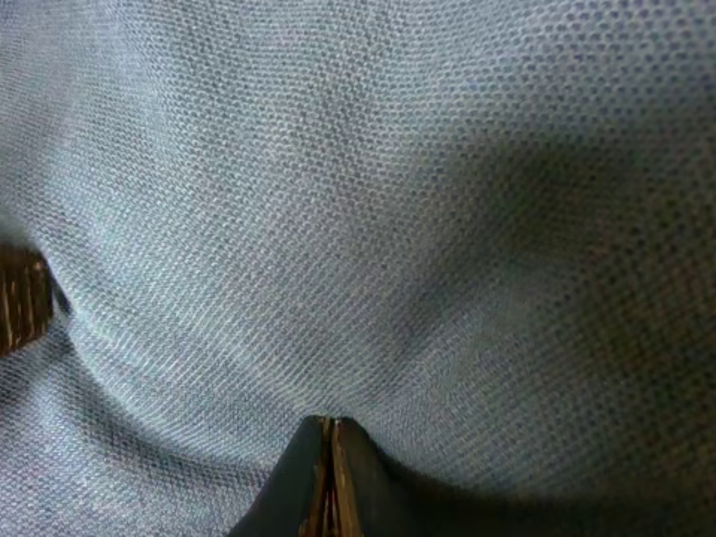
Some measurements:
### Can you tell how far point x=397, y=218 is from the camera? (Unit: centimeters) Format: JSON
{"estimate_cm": 8.0}

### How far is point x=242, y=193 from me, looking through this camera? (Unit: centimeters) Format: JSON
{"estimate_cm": 9.0}

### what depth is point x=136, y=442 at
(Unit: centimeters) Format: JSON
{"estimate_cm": 10.3}

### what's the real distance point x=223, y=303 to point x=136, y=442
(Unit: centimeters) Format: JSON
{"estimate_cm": 4.1}

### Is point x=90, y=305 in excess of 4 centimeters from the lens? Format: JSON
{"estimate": true}

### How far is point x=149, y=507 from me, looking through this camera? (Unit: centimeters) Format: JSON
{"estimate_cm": 9.9}

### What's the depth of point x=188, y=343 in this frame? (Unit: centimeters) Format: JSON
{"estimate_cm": 9.5}

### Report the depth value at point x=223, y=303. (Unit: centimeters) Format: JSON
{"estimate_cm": 9.2}

